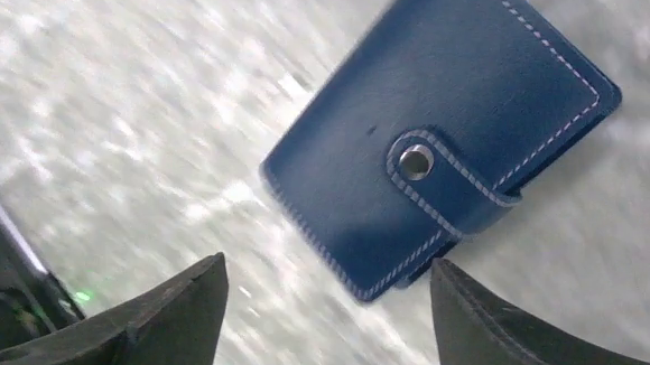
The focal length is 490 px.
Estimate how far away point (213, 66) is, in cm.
22.0
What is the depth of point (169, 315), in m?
0.10
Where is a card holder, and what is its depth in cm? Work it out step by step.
Location: (463, 96)
Edges: (311, 243), (539, 15)
Span in pixels = sqrt((539 - 311)^2 + (243 - 15)^2) = 322 px
Physical span: about 10.1 cm
Depth = focal length * physical span / span in pixels = 490 * 10.1 / 322 = 15.4 cm
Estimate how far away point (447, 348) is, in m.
0.13
